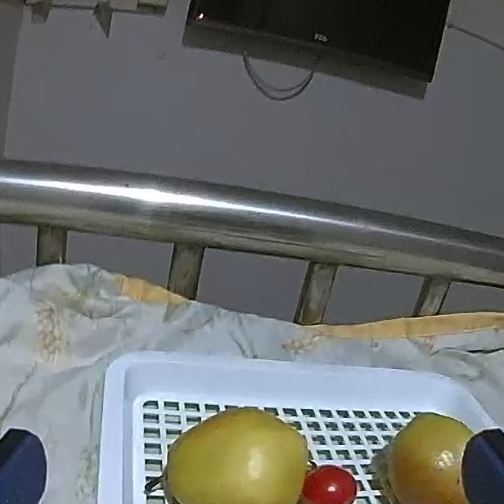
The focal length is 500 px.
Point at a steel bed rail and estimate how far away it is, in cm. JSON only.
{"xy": [57, 199], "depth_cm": 42.7}
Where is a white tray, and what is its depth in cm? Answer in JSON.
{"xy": [348, 412], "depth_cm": 40.9}
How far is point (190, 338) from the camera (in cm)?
42.4
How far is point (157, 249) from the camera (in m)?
1.523
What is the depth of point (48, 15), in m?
1.216
